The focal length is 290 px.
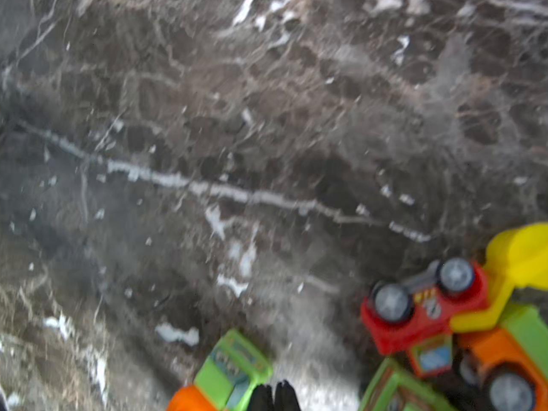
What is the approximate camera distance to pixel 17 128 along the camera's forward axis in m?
0.23

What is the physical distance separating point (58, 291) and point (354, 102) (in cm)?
22.5

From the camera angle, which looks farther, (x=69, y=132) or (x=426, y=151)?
(x=69, y=132)

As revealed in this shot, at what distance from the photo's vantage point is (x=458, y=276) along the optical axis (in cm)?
9.7

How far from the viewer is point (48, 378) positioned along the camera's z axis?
0.19m

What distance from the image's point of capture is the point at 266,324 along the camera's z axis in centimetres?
14.4

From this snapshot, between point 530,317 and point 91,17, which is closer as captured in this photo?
point 530,317

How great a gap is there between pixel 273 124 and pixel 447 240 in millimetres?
98

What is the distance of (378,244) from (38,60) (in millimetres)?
280

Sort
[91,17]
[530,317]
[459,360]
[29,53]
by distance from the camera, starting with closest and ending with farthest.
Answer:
[530,317] < [459,360] < [91,17] < [29,53]

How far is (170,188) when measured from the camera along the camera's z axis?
17.5 cm

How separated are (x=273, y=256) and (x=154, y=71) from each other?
13.5cm

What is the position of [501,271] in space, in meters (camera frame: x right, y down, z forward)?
(0.078, 0.021, 0.098)

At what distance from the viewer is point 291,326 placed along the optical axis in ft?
0.46

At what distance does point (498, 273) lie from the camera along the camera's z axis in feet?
0.33

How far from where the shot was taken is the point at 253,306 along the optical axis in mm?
148

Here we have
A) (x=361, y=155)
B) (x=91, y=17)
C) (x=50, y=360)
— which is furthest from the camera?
(x=91, y=17)

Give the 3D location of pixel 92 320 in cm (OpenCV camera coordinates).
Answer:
(-12.1, 7.2, 18.4)

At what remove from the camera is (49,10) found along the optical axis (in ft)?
0.76

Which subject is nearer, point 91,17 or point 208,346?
point 208,346

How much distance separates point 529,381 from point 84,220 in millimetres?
241

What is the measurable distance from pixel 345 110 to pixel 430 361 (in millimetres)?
107

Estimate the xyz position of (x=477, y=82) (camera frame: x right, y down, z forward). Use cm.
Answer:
(8.6, -4.8, 12.8)
